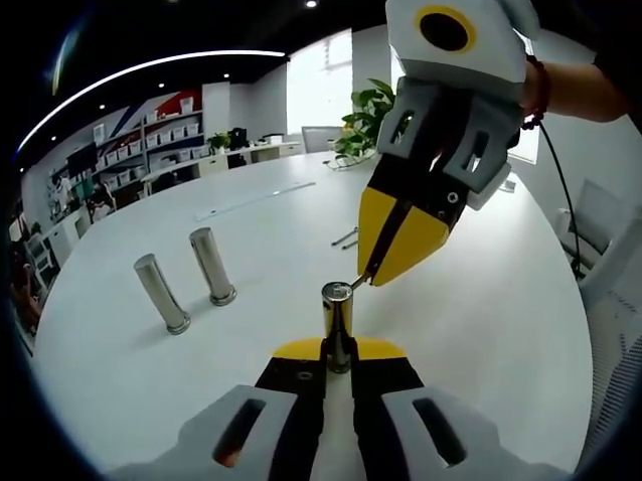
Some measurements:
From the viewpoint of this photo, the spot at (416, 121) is 3.8 inches away.
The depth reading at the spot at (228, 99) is 166.3 inches.
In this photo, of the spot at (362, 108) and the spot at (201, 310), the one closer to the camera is the spot at (201, 310).
